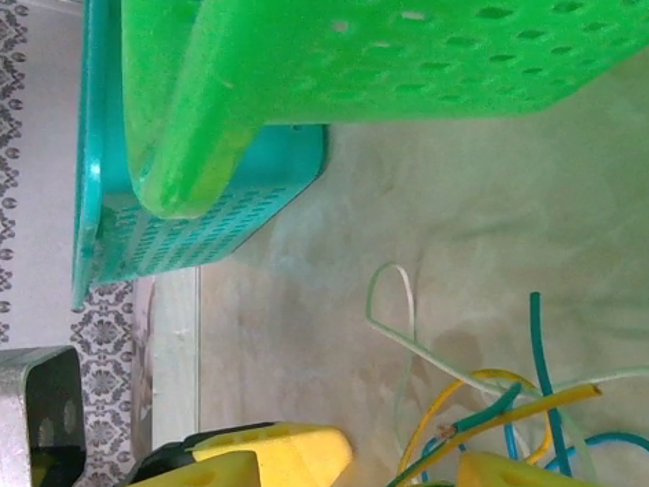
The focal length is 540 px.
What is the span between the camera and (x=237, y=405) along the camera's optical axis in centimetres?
37.8

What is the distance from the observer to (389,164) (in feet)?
0.69

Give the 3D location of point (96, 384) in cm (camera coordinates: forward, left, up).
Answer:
(65.0, 27.1, -16.8)

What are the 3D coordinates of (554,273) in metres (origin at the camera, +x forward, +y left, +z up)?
(0.134, -0.058, -0.007)

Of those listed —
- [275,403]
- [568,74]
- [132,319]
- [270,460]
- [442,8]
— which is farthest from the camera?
[132,319]

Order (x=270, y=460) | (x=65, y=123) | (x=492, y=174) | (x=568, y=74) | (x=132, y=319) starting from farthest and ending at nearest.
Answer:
(x=65, y=123)
(x=132, y=319)
(x=270, y=460)
(x=492, y=174)
(x=568, y=74)

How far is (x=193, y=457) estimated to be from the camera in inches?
8.40

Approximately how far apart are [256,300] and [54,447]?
0.20m

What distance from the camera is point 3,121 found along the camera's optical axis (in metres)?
0.66

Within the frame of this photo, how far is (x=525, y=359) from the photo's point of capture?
140mm

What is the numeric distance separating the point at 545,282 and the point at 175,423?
1.337ft

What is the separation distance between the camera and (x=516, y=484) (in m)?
0.07

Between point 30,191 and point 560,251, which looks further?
point 30,191

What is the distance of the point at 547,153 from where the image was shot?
13.9 cm

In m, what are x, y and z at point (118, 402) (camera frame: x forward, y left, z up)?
(0.656, 0.248, -0.192)

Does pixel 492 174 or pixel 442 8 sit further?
pixel 492 174

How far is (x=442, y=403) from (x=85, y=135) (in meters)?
0.15

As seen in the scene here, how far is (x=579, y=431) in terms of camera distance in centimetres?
12.2

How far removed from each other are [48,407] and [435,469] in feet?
0.39

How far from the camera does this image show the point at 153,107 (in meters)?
0.13

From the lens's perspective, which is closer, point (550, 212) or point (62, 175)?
point (550, 212)

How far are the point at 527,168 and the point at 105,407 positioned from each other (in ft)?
2.08

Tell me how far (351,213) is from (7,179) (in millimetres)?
562
